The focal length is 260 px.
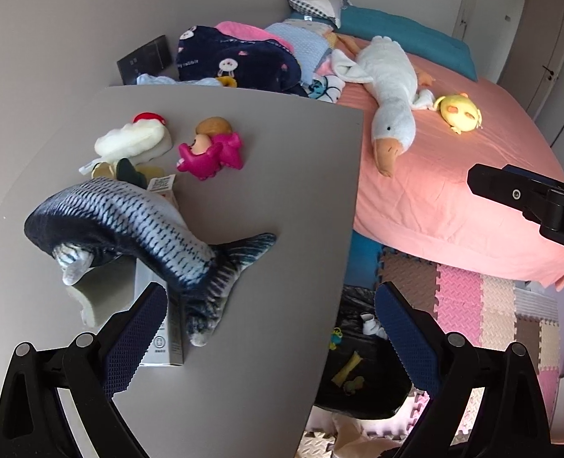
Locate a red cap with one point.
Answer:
(150, 116)

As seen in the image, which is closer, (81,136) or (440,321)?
(81,136)

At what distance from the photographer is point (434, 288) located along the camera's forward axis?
0.95 meters

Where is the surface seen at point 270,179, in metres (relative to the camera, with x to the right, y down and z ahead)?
(-0.011, -0.048, 0.246)

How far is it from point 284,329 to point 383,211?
2.502 ft

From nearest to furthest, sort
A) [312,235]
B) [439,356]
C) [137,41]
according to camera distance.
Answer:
[439,356] < [312,235] < [137,41]

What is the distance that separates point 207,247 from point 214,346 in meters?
0.07

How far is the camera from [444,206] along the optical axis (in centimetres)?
73.8

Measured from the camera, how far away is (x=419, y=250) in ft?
3.12

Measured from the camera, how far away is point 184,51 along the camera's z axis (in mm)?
468

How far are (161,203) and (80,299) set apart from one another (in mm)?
87

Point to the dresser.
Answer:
[263,188]

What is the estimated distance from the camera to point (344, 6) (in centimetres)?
127.0

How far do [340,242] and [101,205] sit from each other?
183mm

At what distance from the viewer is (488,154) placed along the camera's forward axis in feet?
2.49

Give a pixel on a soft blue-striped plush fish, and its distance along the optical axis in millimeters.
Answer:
(138, 230), 144 millimeters

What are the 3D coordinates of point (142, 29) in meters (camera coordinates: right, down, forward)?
(-0.311, -0.448, 0.383)

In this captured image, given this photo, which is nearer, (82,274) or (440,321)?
(82,274)

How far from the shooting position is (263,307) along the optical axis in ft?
0.60

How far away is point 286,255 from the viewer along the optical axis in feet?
0.67
